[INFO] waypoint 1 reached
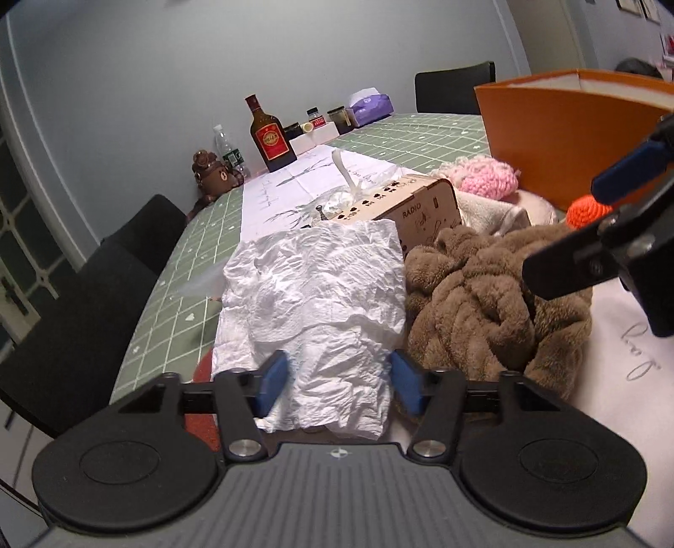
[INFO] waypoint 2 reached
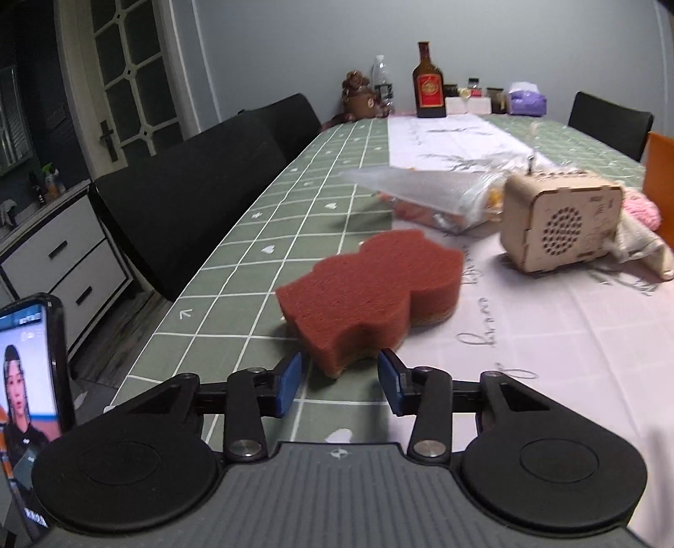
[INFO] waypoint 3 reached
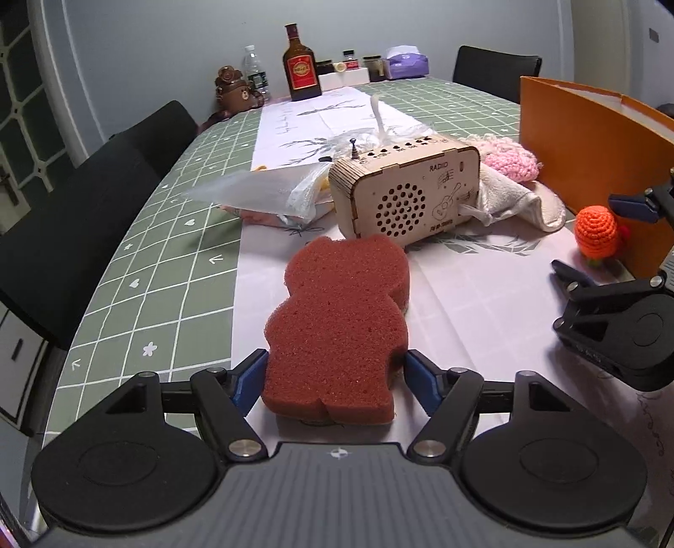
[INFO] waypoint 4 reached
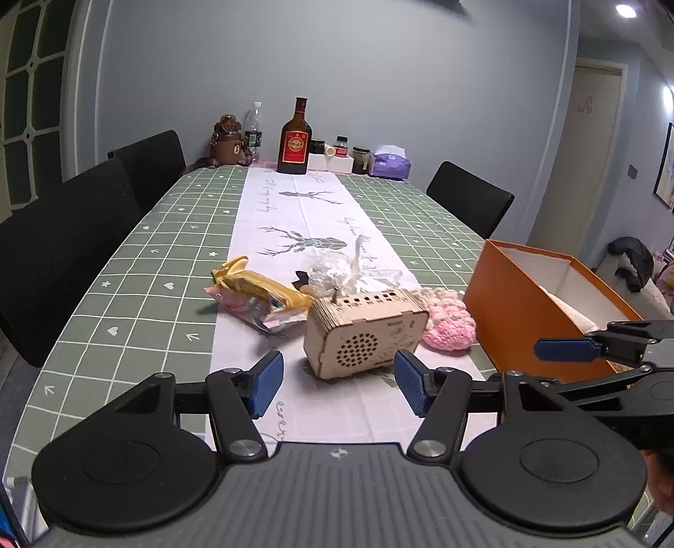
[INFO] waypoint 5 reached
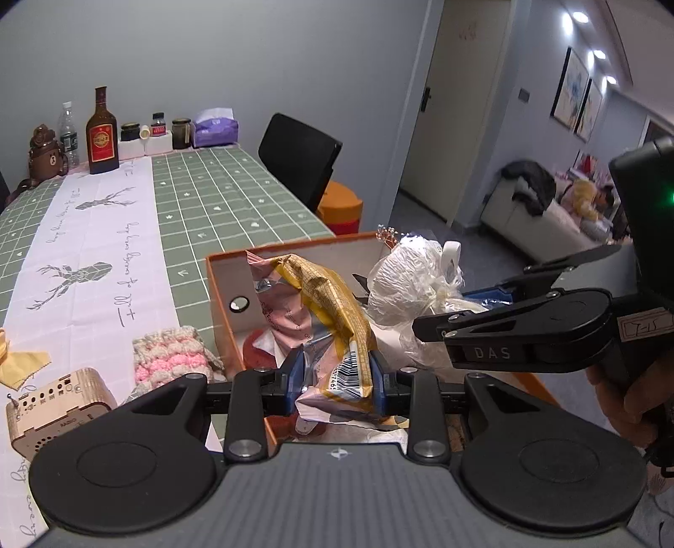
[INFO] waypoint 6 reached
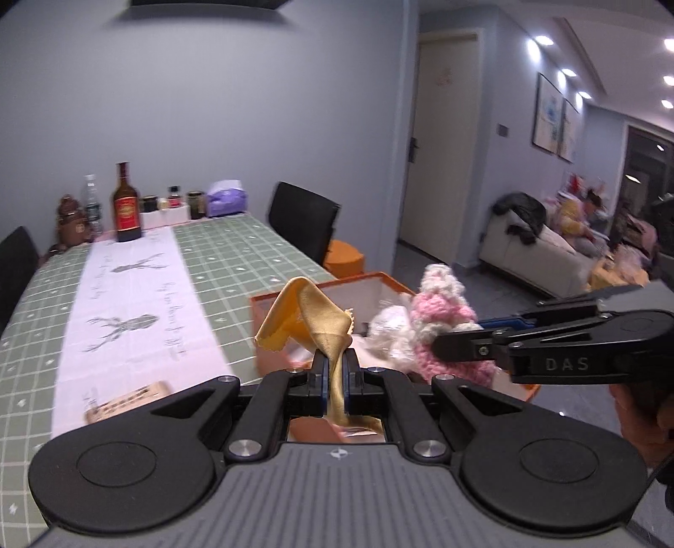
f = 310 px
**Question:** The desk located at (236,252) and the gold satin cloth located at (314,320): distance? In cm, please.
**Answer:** About 71.0 centimeters.

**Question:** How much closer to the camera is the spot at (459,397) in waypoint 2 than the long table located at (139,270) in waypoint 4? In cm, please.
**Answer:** 29.2 centimeters.

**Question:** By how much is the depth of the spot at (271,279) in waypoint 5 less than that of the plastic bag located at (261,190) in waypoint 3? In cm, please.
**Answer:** 9.6 centimeters.

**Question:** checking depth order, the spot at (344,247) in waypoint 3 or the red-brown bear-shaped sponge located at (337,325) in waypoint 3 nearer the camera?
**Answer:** The red-brown bear-shaped sponge located at (337,325) in waypoint 3.

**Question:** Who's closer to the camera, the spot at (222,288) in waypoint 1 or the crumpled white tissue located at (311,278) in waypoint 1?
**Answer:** The crumpled white tissue located at (311,278) in waypoint 1.

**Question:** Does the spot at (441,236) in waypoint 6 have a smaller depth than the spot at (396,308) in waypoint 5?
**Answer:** No.

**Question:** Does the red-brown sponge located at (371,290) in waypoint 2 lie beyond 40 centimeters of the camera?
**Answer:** No.

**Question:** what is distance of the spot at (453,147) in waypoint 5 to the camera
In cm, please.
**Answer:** About 230.7 centimeters.

